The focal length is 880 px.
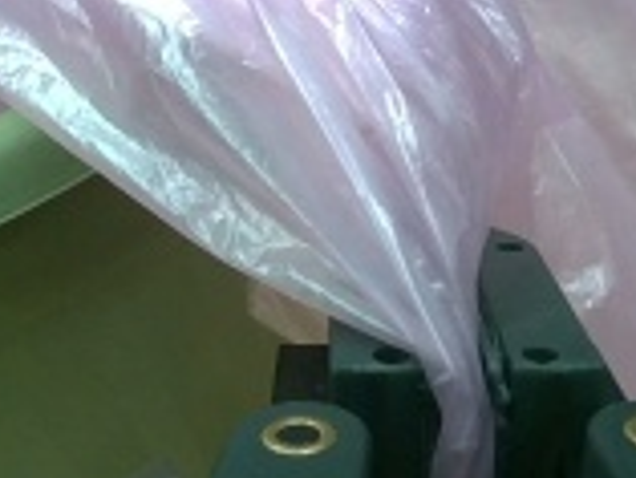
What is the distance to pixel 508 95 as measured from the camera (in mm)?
116

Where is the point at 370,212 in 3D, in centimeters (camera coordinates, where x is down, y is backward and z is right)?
(-0.3, -9.8, 0.6)

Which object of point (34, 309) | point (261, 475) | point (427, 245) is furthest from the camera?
point (34, 309)

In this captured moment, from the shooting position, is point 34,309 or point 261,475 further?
point 34,309

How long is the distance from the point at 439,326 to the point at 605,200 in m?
0.037

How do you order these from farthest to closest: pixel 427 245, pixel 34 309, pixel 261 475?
pixel 34 309 → pixel 427 245 → pixel 261 475

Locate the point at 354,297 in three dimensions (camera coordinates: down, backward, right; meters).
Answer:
(0.006, -0.093, 0.004)

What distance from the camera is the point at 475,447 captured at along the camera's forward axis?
85 millimetres

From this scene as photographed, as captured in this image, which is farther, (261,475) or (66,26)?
(66,26)

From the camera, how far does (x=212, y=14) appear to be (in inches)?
4.32

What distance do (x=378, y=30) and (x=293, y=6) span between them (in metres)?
0.011

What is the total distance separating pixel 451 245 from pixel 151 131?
3.6 cm

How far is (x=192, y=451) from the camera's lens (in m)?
0.163

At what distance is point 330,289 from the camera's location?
94 mm

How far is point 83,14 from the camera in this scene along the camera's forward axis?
10.9cm

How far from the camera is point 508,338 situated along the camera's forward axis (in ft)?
0.277

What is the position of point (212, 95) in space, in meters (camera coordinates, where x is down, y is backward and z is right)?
(-0.016, -0.101, -0.012)

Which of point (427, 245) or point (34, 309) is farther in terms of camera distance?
point (34, 309)

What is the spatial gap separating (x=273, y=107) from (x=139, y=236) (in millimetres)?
41

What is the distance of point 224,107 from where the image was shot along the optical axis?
0.101m

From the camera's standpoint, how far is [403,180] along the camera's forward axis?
0.101 metres
